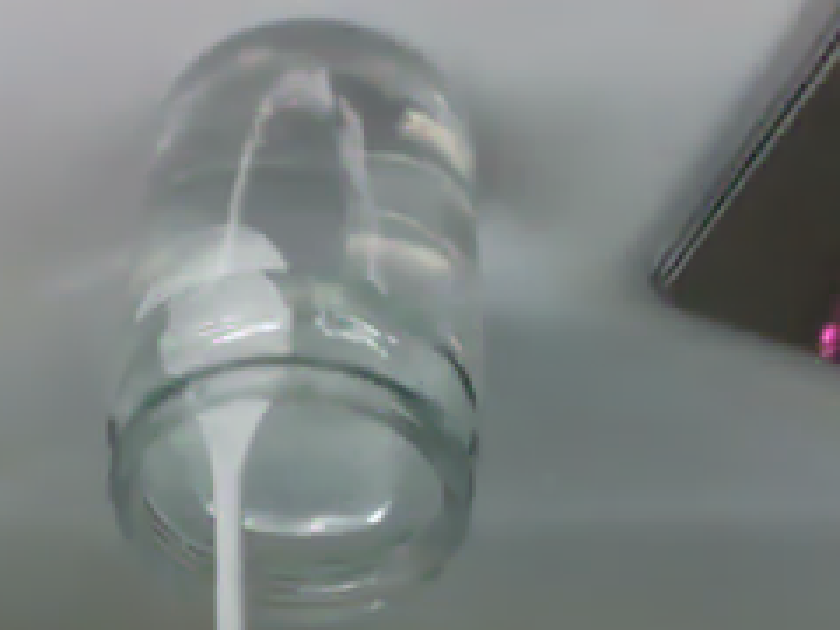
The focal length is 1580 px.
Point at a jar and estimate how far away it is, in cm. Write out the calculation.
Pixel: (306, 267)
Edges: (139, 307), (478, 320)
Size in pixels = √((478 - 139)² + (320 - 307)²) = 339 px
Actual size ≈ 5.6 cm
Distance from the camera = focal length × actual size / size in pixels = 1580 × 5.6 / 339 = 26.1 cm
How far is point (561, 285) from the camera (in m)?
0.345
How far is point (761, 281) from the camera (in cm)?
32.2
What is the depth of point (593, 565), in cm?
40.9
